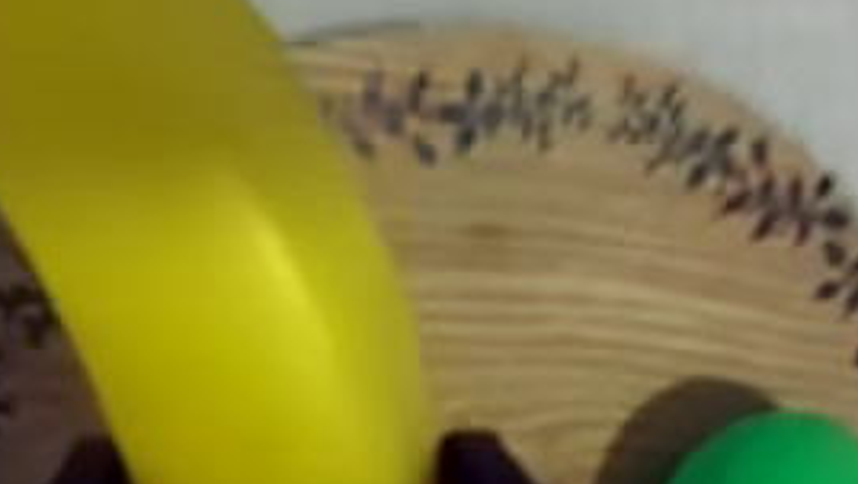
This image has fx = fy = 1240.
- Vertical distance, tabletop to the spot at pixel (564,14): 0mm
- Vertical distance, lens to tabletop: 304mm
